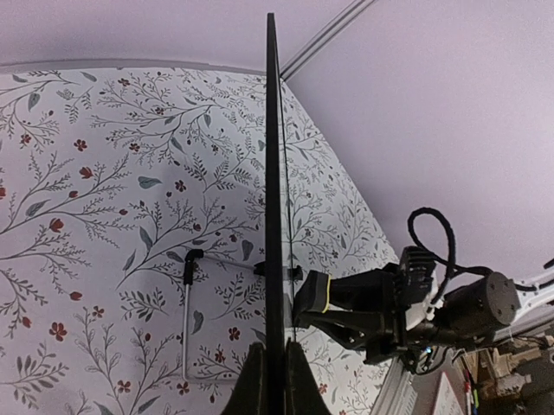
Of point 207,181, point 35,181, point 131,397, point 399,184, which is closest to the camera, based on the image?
point 131,397

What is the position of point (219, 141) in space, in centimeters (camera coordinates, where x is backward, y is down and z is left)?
(-47.4, -10.3, 9.0)

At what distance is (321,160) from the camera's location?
69.2 centimetres

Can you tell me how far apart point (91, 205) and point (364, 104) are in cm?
68.0

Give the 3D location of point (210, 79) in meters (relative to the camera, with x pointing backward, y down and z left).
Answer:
(-0.544, -0.249, 0.127)

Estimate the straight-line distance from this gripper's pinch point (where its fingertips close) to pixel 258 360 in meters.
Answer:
0.018

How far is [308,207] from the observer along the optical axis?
0.558 m

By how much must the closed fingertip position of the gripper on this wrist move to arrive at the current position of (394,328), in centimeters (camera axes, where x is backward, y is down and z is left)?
(-15.7, 6.9, -11.5)

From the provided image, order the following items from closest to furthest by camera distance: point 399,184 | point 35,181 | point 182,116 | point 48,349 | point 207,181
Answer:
point 48,349 → point 35,181 → point 207,181 → point 182,116 → point 399,184

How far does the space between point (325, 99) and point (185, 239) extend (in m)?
0.608

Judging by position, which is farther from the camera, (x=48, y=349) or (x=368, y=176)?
(x=368, y=176)

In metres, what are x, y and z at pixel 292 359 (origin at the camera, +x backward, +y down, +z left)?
(-0.078, 0.045, -0.005)

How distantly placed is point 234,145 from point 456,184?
54.8 cm

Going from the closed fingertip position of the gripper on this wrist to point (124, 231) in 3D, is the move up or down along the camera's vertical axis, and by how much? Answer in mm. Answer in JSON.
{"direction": "up", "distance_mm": 22}

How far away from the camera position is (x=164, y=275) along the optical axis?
0.302 m

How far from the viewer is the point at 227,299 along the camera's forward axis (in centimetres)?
34.3

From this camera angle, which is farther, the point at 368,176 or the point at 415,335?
the point at 368,176

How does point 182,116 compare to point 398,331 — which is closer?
point 398,331

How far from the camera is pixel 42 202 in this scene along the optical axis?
238 mm

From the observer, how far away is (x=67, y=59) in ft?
1.086

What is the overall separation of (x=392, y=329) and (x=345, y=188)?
0.494 meters

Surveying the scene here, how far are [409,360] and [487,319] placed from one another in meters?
0.401

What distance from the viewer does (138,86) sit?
40.1cm

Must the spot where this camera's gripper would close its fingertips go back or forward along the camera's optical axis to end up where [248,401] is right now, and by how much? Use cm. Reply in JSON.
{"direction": "back", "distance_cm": 3.4}

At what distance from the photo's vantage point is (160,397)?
231 mm

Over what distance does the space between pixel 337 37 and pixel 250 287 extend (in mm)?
692

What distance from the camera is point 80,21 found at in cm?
29.2
